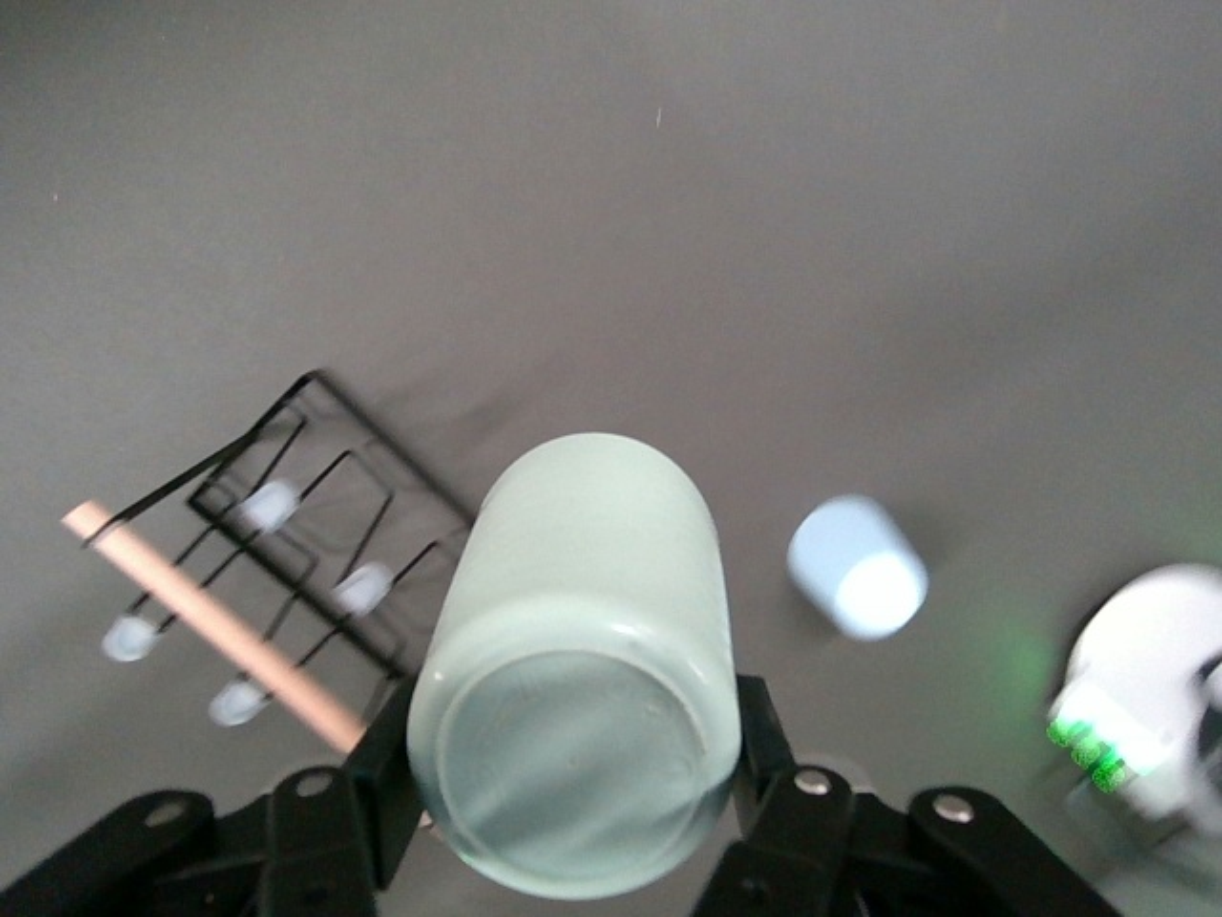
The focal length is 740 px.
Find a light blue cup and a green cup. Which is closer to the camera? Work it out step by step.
Light blue cup: at (856, 566), depth ≈ 47.6 cm
Green cup: at (573, 652), depth ≈ 11.7 cm
Compare the depths: 11.7 < 47.6
Closer to the camera: green cup
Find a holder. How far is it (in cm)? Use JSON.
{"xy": [325, 516], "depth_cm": 52.7}
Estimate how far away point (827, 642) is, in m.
0.585
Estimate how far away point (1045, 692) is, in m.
0.614
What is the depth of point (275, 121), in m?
0.454
